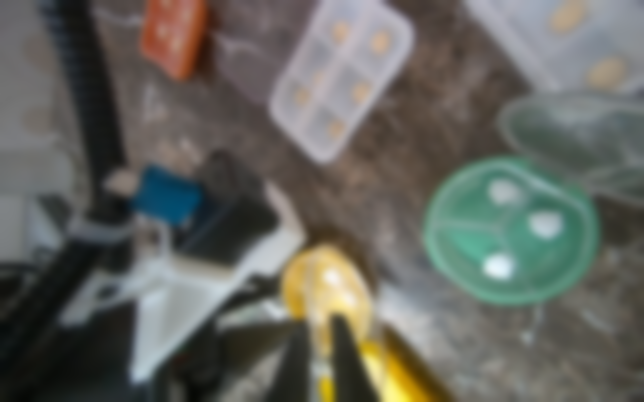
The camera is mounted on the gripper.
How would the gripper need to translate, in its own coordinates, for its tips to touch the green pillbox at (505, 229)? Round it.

Right by 11 centimetres, up by 1 centimetre and forward by 5 centimetres.

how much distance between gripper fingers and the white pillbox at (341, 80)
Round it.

14 centimetres.

